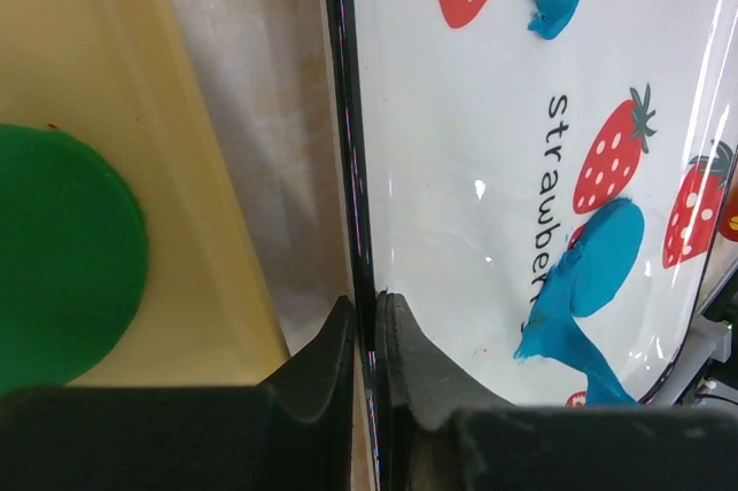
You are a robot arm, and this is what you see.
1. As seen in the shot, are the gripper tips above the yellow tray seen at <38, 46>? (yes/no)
no
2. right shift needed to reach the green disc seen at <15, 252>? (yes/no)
no
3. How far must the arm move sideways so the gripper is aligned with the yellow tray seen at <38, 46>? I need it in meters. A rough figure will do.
left by 0.06 meters
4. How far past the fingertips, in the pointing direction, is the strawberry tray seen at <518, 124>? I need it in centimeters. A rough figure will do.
6 centimeters
